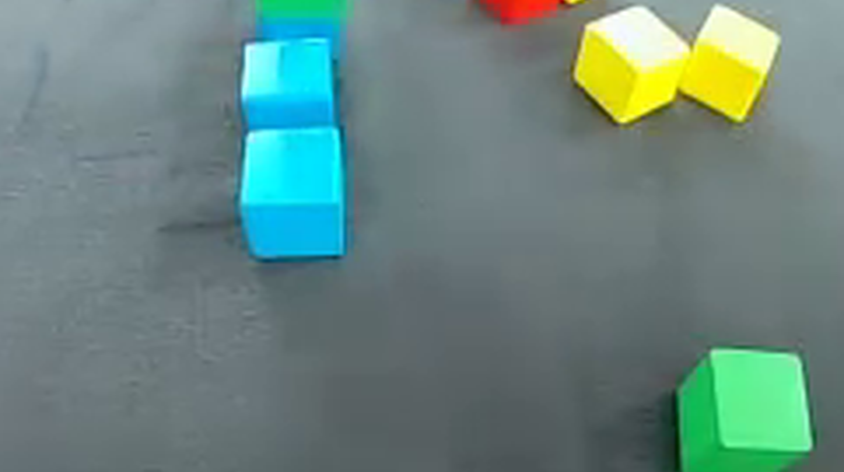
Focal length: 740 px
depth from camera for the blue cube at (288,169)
22.4 centimetres
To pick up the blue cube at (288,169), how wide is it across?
3.1 centimetres
